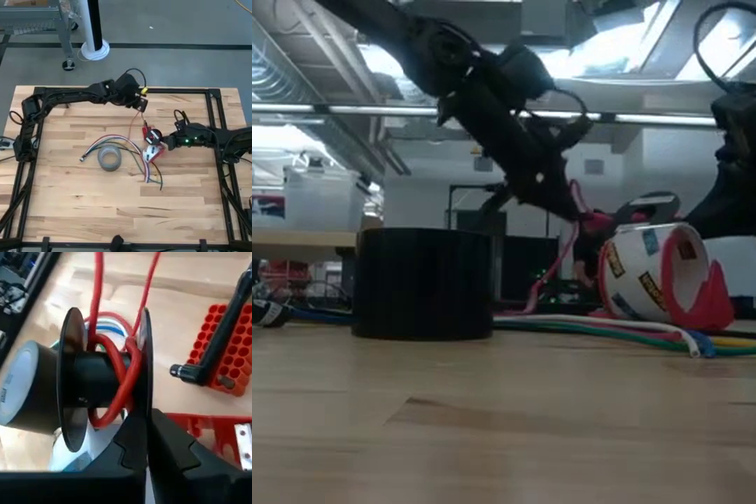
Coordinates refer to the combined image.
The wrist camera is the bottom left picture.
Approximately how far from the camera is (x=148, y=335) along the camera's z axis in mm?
107

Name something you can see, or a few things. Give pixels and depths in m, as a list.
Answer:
- black spool (91, 378): 0.116 m

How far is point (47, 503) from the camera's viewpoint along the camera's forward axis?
35 mm

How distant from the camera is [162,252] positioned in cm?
29.6

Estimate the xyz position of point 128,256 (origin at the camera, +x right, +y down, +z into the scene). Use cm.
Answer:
(0.3, -17.5, 35.2)

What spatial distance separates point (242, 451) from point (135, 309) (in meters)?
0.207

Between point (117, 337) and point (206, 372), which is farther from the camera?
point (117, 337)

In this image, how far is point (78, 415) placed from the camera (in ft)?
0.404

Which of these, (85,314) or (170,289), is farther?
(85,314)

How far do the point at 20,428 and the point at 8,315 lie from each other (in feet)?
1.298

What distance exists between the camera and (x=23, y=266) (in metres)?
2.245

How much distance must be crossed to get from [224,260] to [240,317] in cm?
8.0

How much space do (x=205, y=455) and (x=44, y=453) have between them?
0.309m

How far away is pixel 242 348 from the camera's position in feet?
0.551

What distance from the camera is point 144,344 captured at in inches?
4.35

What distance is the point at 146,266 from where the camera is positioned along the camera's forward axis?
12.28 inches

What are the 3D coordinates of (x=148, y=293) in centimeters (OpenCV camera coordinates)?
(2.6, -9.9, 28.9)

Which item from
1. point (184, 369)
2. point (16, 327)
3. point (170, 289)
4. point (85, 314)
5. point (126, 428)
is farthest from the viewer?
point (16, 327)
